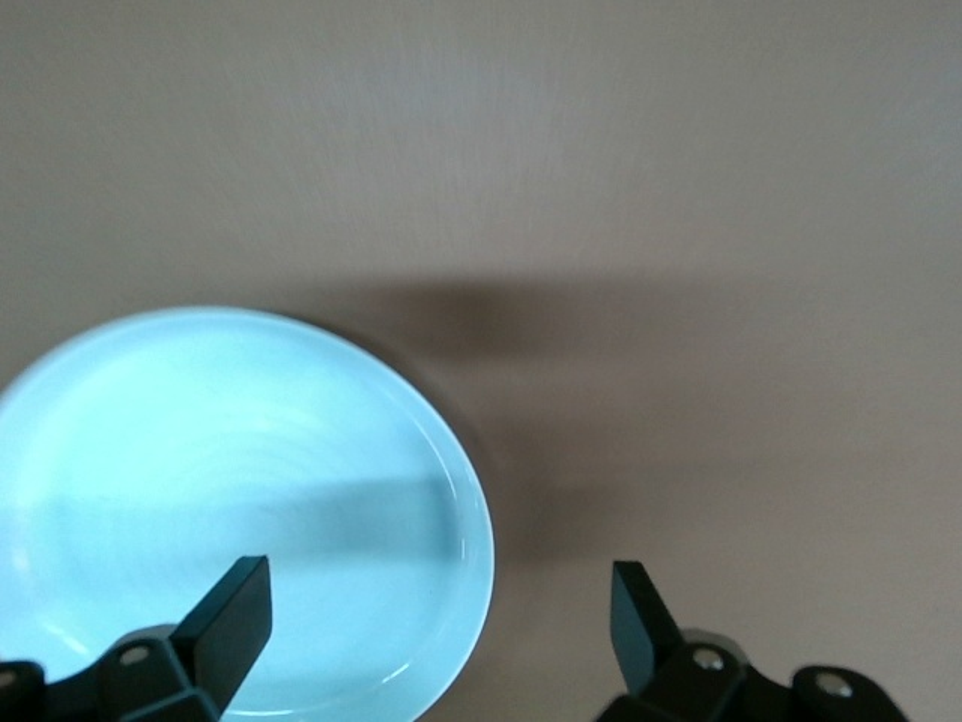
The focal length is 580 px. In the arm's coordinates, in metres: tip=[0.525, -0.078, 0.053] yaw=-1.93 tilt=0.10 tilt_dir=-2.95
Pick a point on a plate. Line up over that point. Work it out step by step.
Plate: at (182, 442)
Going straight down, the gripper lands at: (446, 490)
Gap right in the image ≈ -0.097 m
Gap up in the image ≈ 0.021 m
Image right, in the arm's axes = (cos(yaw), sin(yaw)) = (cos(-1.93), sin(-1.93)) = (-0.352, -0.936)
Image up, in the arm's axes = (-sin(yaw), cos(yaw)) = (0.936, -0.352)
Move = gap right * image right + gap up * image up = -0.097 * (-0.352, -0.936) + 0.021 * (0.936, -0.352) = (0.054, 0.083) m
Target = tip + move = (0.525, -0.078) + (0.054, 0.083) = (0.579, 0.005) m
Distance to move = sqrt(0.054^2 + 0.083^2) = 0.099 m
Lined up to begin with (within 0.02 m)? 0.099 >= 0.02, so no
